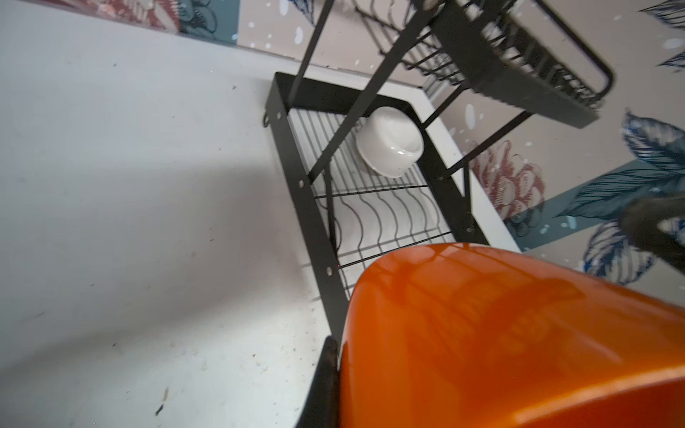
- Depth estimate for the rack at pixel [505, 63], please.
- ~118 millimeters
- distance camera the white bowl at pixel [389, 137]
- ~365 millimeters
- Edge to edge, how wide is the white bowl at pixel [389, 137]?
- ~96 millimeters
